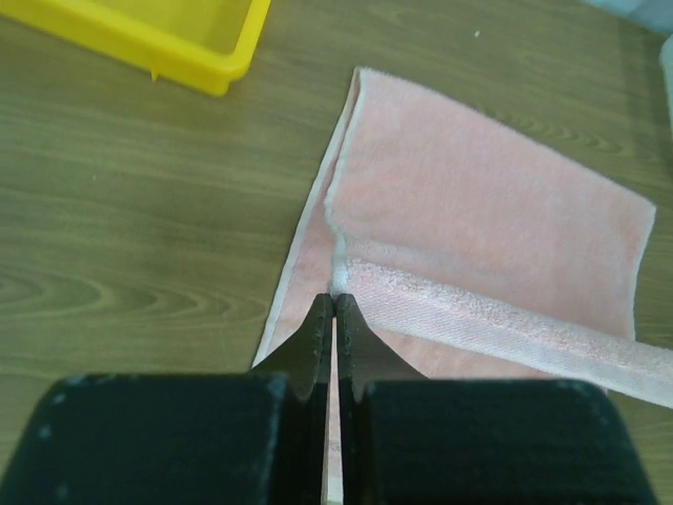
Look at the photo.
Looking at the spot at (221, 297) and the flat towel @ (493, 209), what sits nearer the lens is the spot at (221, 297).
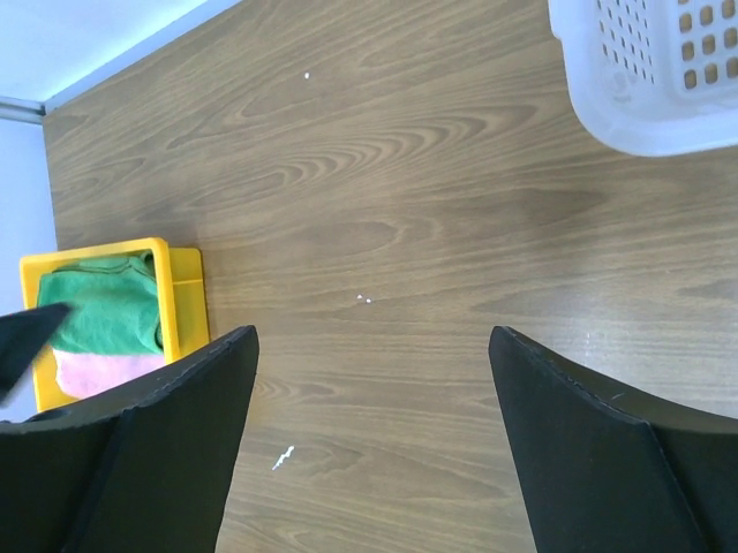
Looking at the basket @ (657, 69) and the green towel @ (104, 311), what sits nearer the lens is the basket.
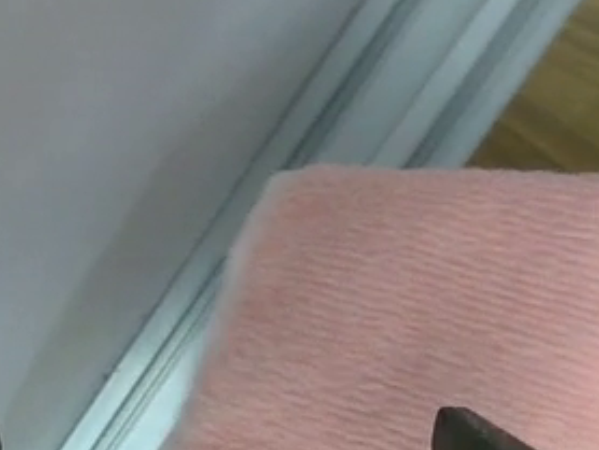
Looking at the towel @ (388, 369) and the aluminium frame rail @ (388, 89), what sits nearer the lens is the towel.
